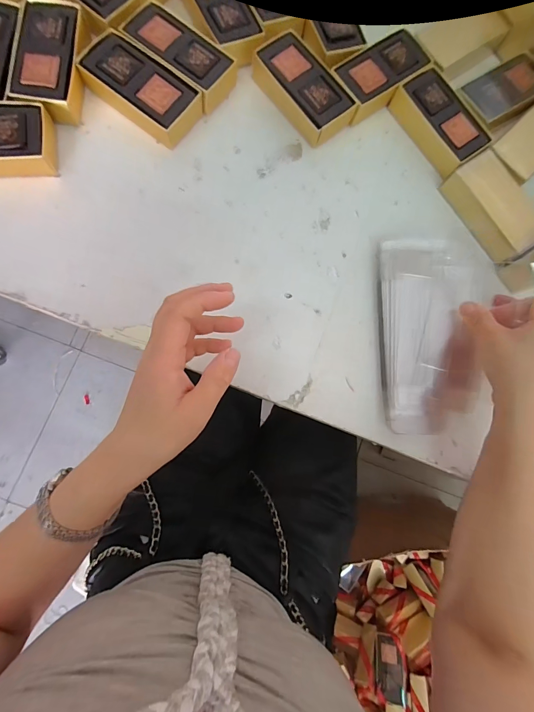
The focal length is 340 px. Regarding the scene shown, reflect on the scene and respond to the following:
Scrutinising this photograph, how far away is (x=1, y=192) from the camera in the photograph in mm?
344

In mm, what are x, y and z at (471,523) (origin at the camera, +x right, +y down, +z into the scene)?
(181, 148, 303)

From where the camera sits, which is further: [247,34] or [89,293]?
[247,34]

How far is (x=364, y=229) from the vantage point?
1.268ft

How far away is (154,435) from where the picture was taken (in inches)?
9.04

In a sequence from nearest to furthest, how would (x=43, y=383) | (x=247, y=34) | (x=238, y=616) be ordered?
1. (x=238, y=616)
2. (x=247, y=34)
3. (x=43, y=383)

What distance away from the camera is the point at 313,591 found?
1.492 ft

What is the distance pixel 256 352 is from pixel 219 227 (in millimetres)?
141

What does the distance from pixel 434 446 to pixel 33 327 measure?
1.08 metres

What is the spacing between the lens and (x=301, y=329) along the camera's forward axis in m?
0.36

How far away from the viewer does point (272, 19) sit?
37.5 cm

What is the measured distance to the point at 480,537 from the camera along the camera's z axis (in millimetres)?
295

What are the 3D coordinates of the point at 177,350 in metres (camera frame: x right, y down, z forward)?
(-0.059, -0.004, 0.228)

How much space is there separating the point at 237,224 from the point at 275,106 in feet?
0.50

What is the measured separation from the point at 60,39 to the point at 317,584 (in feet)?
2.28

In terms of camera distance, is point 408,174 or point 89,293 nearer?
point 89,293

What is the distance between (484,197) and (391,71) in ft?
0.58

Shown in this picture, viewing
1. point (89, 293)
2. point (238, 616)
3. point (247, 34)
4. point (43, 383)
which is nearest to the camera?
point (238, 616)

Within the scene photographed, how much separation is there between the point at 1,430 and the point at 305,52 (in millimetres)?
1133

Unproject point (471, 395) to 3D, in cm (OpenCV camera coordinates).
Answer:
(21.2, 4.1, 35.4)

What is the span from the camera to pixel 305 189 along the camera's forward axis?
388mm

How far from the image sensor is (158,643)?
213 mm

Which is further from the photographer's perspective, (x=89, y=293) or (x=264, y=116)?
(x=264, y=116)
